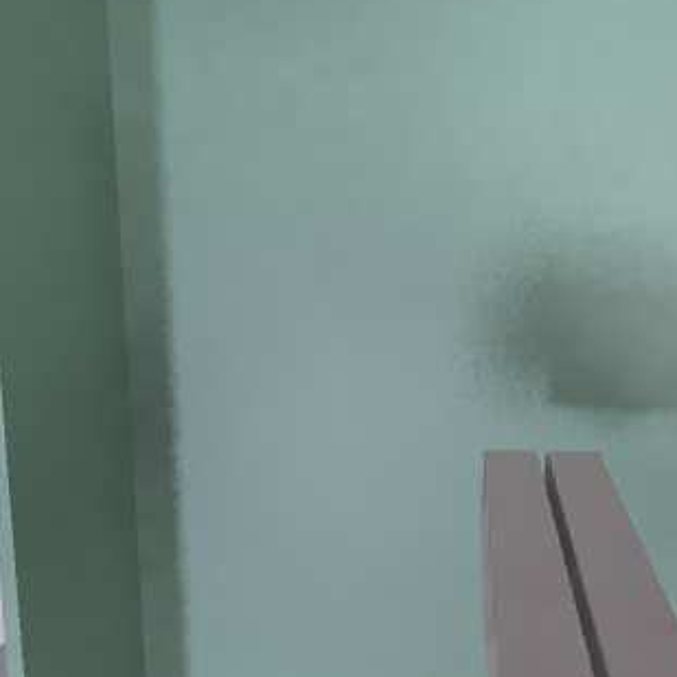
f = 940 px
pixel 421,16 camera depth (centimetres):
12.9
the tray at 465,222 camera depth (centimetres):
13.2
pixel 526,231 camera depth (centimetres):
13.0
pixel 421,283 camera depth (centimetres):
13.5
